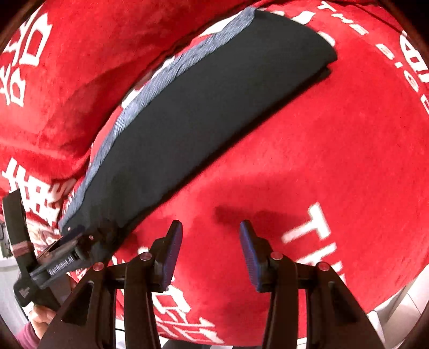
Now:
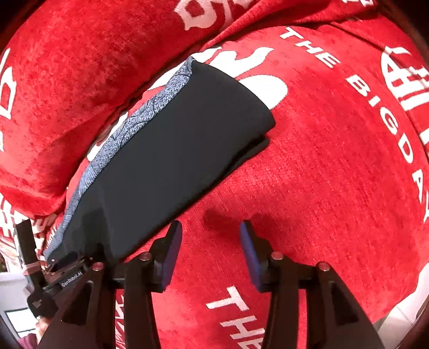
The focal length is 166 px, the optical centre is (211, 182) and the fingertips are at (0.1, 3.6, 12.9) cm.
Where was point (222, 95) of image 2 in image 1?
[289, 34]
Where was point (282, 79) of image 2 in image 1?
[329, 35]
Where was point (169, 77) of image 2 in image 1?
[220, 26]
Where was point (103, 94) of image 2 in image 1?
[153, 34]
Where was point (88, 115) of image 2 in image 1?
[133, 54]
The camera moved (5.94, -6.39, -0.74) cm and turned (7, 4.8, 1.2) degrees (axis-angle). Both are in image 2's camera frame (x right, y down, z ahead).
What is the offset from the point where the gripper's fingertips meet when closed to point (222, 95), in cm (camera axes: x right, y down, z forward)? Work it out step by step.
In image 1: (289, 34)
Lens distortion: too large to triangulate
Estimated depth ≈ 14.1 cm
Right of the camera ≈ 1.1 cm
Down from the camera ≈ -8.1 cm
From the fingertips = (right, down, depth) - fingertips = (1.1, -8.1, 14.1) - (0.1, 3.6, 12.9) = (1.0, -11.7, 1.2) cm
Between the fingers? no
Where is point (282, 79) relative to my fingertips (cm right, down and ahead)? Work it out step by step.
In image 1: (329, 35)
Lens distortion: too large to triangulate
Estimated depth ≈ 14.3 cm
Right of the camera ≈ 7.7 cm
Down from the camera ≈ -11.3 cm
From the fingertips = (right, down, depth) - fingertips = (7.7, -11.3, 14.3) - (0.1, 3.6, 12.9) = (7.6, -14.9, 1.4) cm
Between the fingers? no
